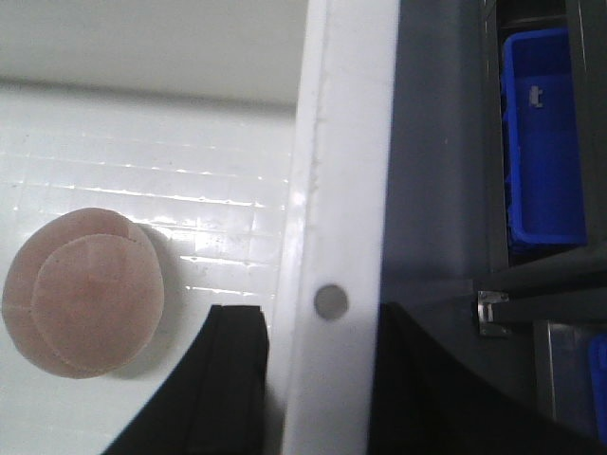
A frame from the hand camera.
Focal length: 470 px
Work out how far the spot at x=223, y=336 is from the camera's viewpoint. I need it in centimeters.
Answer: 9.1
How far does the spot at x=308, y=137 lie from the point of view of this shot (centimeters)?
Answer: 8.6
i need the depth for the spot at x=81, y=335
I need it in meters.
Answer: 0.278
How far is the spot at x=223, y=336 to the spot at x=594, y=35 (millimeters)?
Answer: 505
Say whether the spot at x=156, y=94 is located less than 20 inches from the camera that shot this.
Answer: yes
